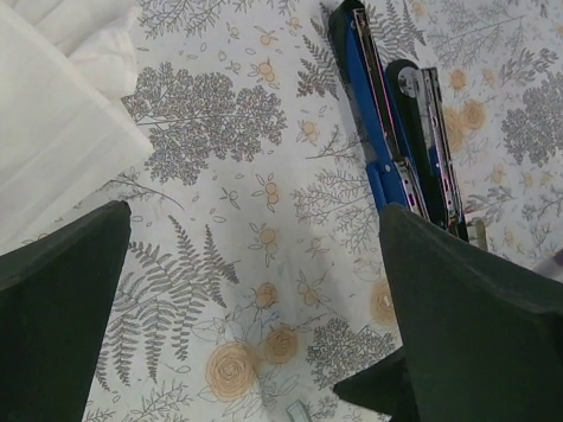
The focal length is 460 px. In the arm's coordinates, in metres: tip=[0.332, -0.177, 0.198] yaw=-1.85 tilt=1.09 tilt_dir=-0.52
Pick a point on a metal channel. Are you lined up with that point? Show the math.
Metal channel: pixel (430, 138)
Spot straight below the gripper: (143, 219)
Gap right in the image ≈ 0.235 m
Gap up in the image ≈ 0.070 m
Image right, in the arm's axes = (cos(yaw), sin(yaw)) = (cos(-1.85), sin(-1.85)) = (-0.276, -0.961)
Image up, in the arm's axes = (-sin(yaw), cos(yaw)) = (0.961, -0.276)
Move = gap right × image right + gap up × image up = 0.235 × (-0.276, -0.961) + 0.070 × (0.961, -0.276) = (0.002, -0.245) m
Goal = tip + move = (0.332, -0.177) + (0.002, -0.245) = (0.334, -0.422) m
Length of the move = √(0.002² + (-0.245)²) = 0.245 m
Lined up (within 0.02 m)? 0.245 ≥ 0.02, so no
